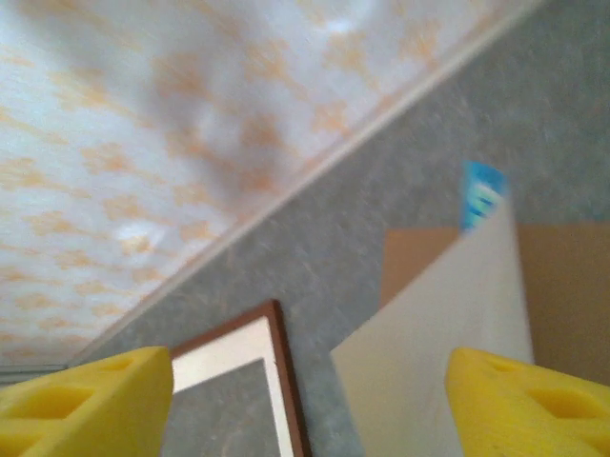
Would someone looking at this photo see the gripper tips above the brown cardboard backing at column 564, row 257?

No.

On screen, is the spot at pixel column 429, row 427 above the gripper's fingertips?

No.

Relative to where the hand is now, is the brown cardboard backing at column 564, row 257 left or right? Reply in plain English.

In this image, the brown cardboard backing at column 564, row 257 sits on the gripper's right.

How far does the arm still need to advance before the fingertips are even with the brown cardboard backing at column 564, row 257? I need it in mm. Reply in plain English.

The along-axis distance from the fingertips to the brown cardboard backing at column 564, row 257 works out to 214 mm.

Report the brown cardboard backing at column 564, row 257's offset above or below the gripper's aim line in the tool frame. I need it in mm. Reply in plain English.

For the arm to point straight at the brown cardboard backing at column 564, row 257, its up/down shift in the gripper's own frame is 97 mm down.

